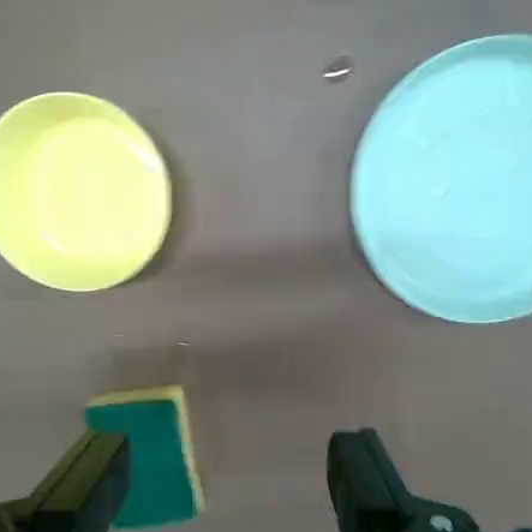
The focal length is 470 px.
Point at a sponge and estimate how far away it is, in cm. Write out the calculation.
Position in the image: (166, 489)
Opposite edges: (132, 392), (157, 524)
Span in the image = √((157 - 132)² + (524 - 392)²) = 134 px
True span ≈ 10.5 cm
Depth = focal length · true span / span in the image = 470 · 10.5 / 134 = 36.8 cm
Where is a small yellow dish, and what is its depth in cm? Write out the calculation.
Position in the image: (72, 180)
Opposite edges: (10, 261), (134, 121)
Span in the image = √((134 - 10)² + (261 - 121)²) = 187 px
True span ≈ 12.1 cm
Depth = focal length · true span / span in the image = 470 · 12.1 / 187 = 30.4 cm
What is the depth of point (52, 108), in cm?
28.3
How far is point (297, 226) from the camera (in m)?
0.328
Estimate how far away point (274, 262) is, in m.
0.333
